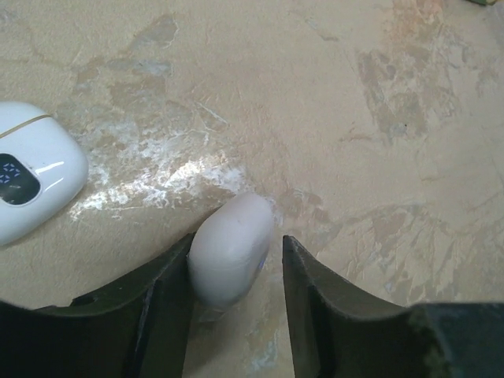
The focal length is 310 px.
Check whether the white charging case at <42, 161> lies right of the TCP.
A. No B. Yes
A
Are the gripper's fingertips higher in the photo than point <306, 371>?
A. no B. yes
B
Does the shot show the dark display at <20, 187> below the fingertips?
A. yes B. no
B
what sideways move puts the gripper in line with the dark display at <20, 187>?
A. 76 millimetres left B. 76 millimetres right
A
